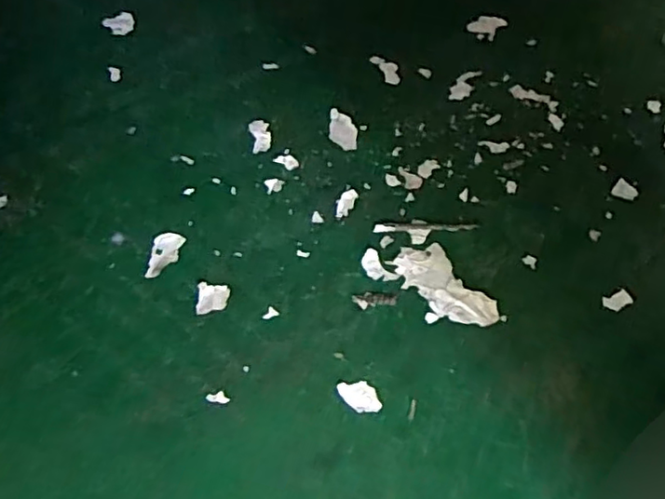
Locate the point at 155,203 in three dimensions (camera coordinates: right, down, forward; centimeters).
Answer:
(-18.0, -4.7, 64.3)

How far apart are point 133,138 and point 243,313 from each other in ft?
0.84

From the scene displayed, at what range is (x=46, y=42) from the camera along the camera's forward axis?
0.78 m

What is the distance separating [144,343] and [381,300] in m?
0.21

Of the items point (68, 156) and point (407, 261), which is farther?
point (68, 156)

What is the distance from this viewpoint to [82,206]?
646 millimetres

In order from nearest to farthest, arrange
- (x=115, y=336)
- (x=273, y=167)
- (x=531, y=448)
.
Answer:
(x=531, y=448), (x=115, y=336), (x=273, y=167)

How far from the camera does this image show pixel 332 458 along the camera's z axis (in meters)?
0.51

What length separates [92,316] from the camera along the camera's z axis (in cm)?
58.0

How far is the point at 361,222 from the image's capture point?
0.62m

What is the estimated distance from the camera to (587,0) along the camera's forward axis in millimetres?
721

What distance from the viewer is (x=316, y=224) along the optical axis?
62.0cm

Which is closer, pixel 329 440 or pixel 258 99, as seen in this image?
pixel 329 440

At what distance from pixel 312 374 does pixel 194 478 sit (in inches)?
4.97

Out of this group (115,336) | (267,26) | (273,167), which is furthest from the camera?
(267,26)

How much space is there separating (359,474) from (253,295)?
0.18 m

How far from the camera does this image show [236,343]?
55.9cm

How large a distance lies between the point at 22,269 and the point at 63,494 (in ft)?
0.72

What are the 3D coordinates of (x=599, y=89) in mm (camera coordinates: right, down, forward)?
(288, -173, 683)

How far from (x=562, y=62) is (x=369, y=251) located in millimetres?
333

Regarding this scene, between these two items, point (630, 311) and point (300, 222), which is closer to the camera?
point (630, 311)

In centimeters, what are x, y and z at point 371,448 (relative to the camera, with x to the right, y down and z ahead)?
(3.1, 16.1, 51.0)

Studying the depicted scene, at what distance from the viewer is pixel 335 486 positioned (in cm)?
49.8
